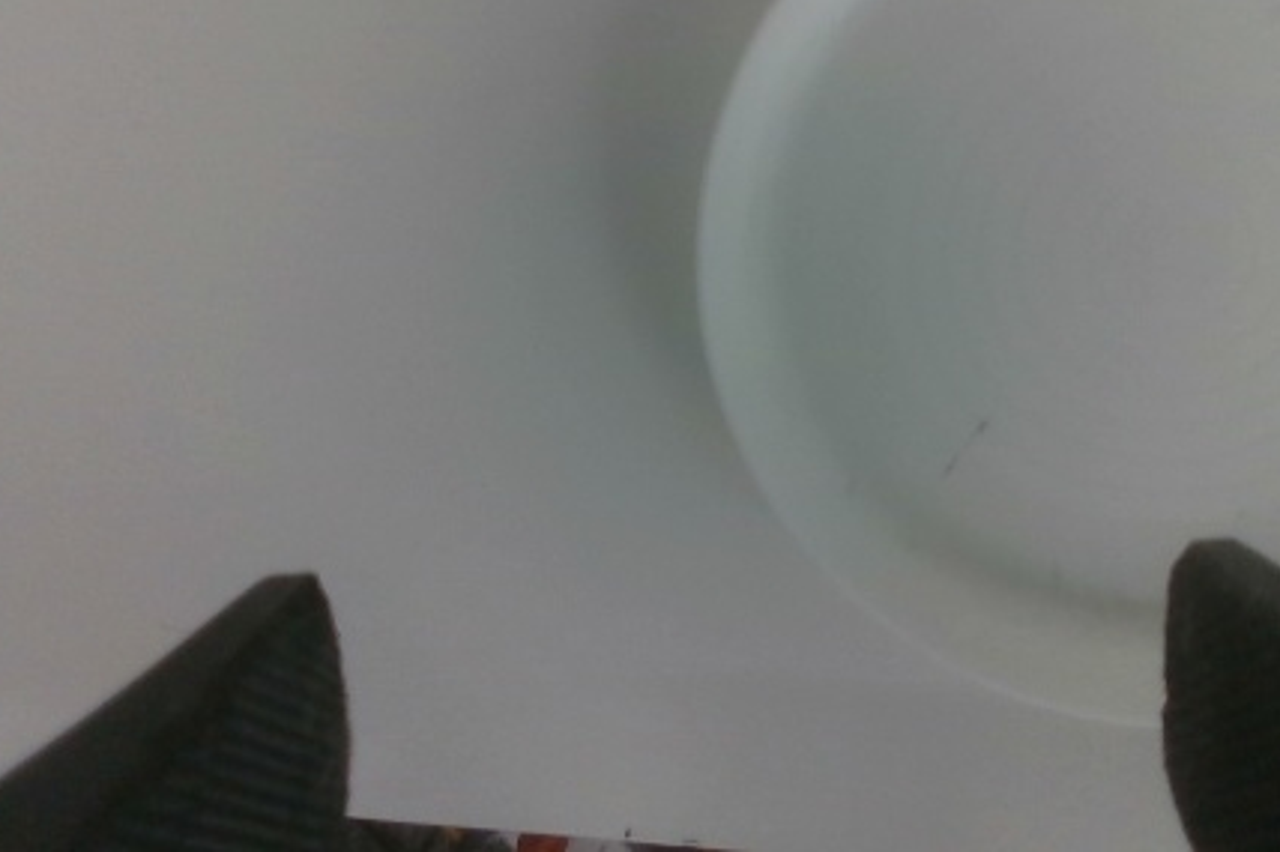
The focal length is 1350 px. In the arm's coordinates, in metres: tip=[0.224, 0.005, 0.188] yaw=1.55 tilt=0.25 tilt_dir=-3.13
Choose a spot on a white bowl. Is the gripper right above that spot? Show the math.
White bowl: pixel (1155, 267)
Going straight down, the gripper lands at: (750, 378)
Gap right in the image ≈ 0.082 m
Gap up in the image ≈ 0.022 m
Image right, in the arm's axes = (cos(yaw), sin(yaw)) = (cos(1.55), sin(1.55)) = (0.021, 1.000)
Image up, in the arm's axes = (-sin(yaw), cos(yaw)) = (-1.000, 0.021)
Move = gap right * image right + gap up * image up = 0.082 * (0.021, 1.000) + 0.022 * (-1.000, 0.021) = (-0.020, 0.082) m
New position = tip + move = (0.224, 0.005) + (-0.020, 0.082) = (0.204, 0.087) m
Distance to move = sqrt((-0.020)^2 + 0.082^2) = 0.084 m
Lined up (within 0.02 m)? 0.084 >= 0.02, so no
